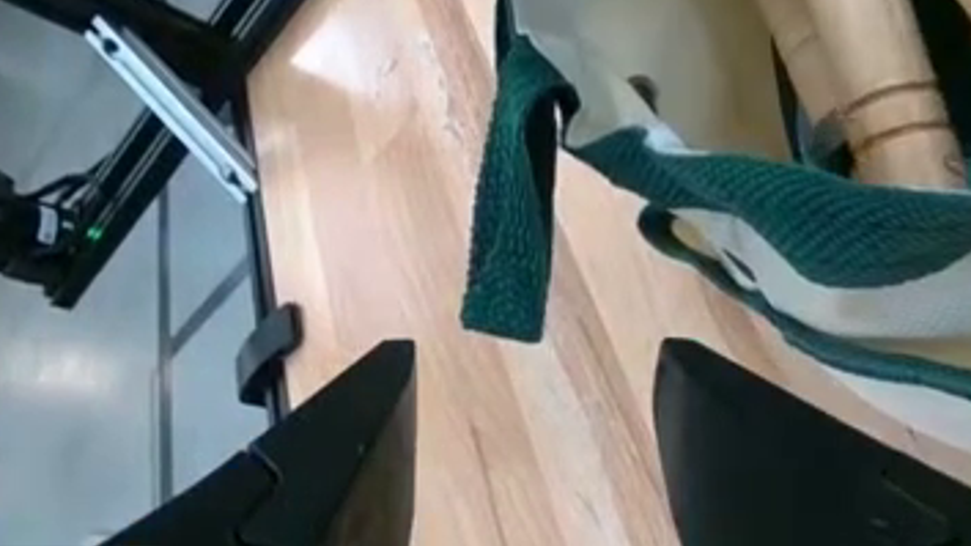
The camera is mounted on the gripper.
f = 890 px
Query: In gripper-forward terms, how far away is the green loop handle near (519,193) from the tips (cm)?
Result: 4.3 cm
